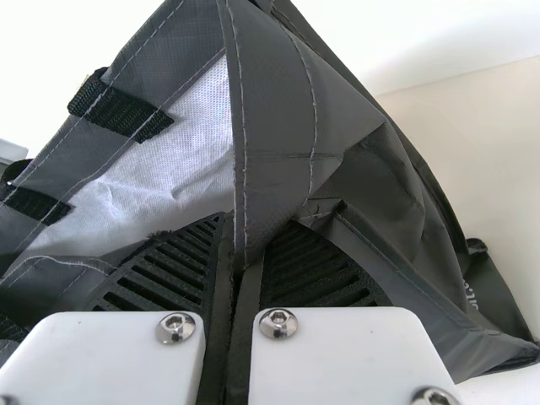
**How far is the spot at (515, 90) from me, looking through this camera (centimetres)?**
39.0 centimetres

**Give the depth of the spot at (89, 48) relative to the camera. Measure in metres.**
0.698 metres

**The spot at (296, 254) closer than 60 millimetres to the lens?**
nope

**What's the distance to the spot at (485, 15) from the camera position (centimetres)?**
35.3 centimetres

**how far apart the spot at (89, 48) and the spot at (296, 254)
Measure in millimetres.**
795 millimetres

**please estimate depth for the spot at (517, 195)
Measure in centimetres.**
35.3 centimetres

